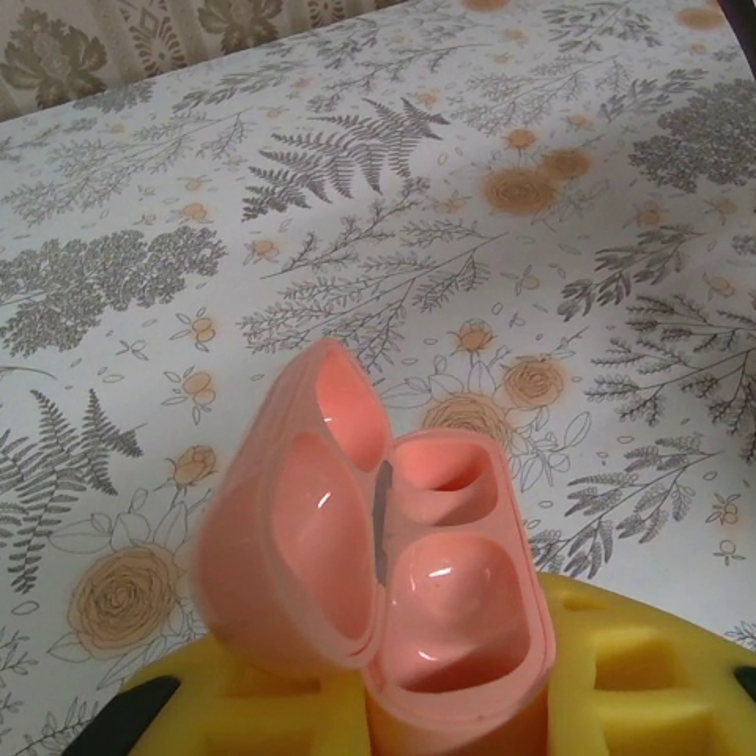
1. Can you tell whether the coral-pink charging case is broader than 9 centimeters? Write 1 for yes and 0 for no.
0
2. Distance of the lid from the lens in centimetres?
6.2 centimeters.
